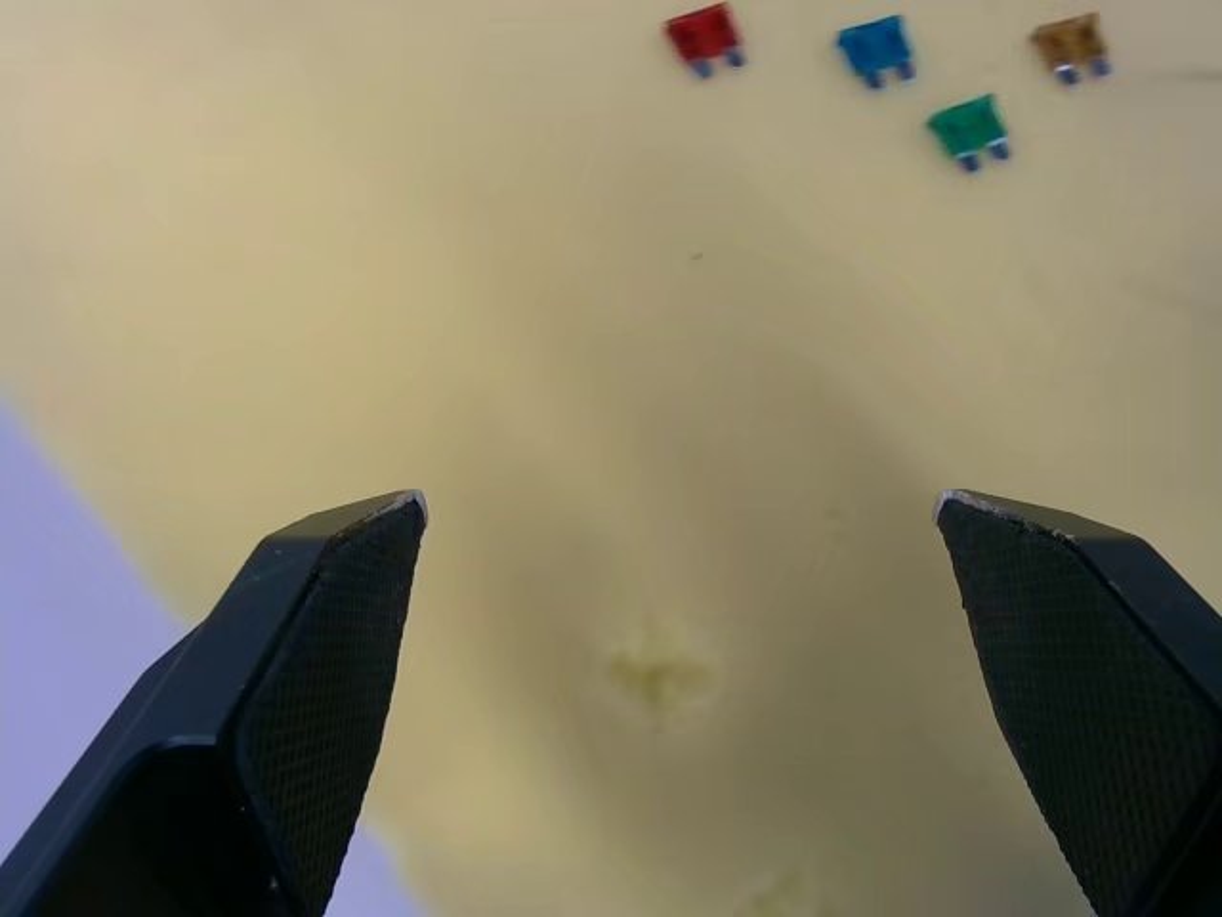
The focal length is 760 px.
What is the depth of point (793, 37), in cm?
21.1
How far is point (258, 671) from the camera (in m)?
0.06
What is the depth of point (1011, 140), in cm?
20.2
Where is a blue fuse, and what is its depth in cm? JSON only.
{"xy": [875, 48], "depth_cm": 20.6}
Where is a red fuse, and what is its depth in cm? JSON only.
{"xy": [707, 37], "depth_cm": 20.8}
